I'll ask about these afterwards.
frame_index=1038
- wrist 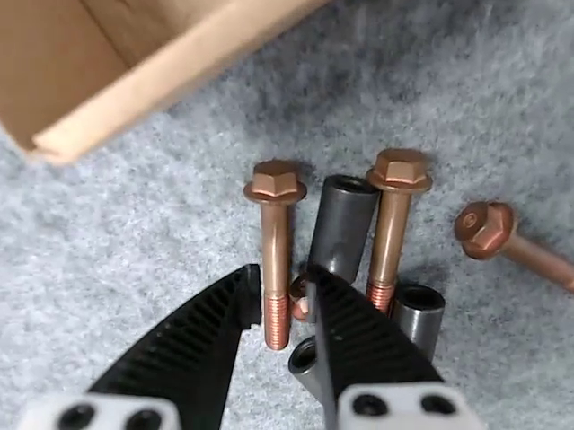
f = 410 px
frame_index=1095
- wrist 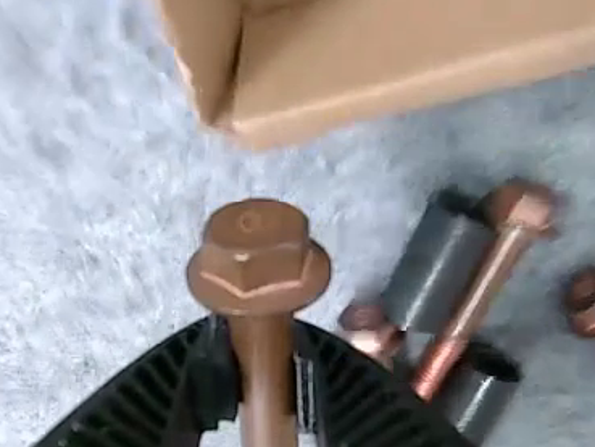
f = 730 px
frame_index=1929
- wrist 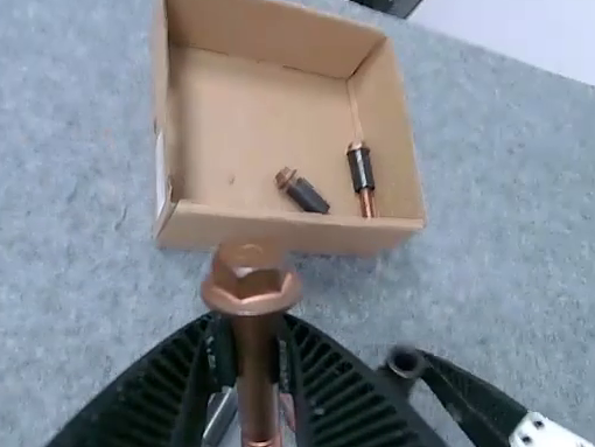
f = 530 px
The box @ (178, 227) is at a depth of 335mm.
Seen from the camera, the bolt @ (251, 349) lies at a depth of 120mm.
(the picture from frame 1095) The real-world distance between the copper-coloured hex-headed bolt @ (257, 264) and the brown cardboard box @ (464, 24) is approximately 64mm.
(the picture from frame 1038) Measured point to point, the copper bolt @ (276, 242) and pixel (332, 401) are 69mm apart.
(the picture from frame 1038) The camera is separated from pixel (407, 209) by 134mm.
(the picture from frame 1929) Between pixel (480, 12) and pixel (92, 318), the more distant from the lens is pixel (480, 12).
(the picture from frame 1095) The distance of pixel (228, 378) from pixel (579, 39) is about 79mm.
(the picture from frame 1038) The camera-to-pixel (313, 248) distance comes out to 143mm.
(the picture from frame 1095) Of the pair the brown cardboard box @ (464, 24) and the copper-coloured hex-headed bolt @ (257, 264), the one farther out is the brown cardboard box.
